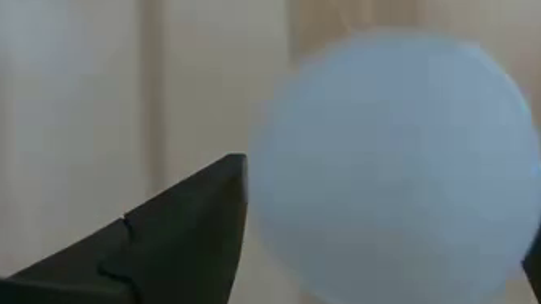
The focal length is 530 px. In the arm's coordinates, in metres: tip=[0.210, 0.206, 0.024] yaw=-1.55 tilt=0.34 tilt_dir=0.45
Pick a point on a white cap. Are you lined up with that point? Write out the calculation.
White cap: at (398, 174)
Where the gripper would land: (376, 172)
Gap right in the picture ≈ 0.004 m
Gap up in the picture ≈ 0.005 m
Picture right, in the arm's axes = (cos(yaw), sin(yaw)) = (cos(-1.55), sin(-1.55)) = (0.021, -1.000)
Picture up, in the arm's axes = (-sin(yaw), cos(yaw)) = (1.000, 0.021)
Move = gap right × picture right + gap up × picture up = 0.004 × (0.021, -1.000) + 0.005 × (1.000, 0.021) = (0.005, -0.004) m
Goal = tip + move = (0.210, 0.206) + (0.005, -0.004) = (0.215, 0.202) m
Length of the move = √(0.005² + (-0.004)²) = 0.006 m
Lined up (within 0.02 m)? 0.006 < 0.02, so yes
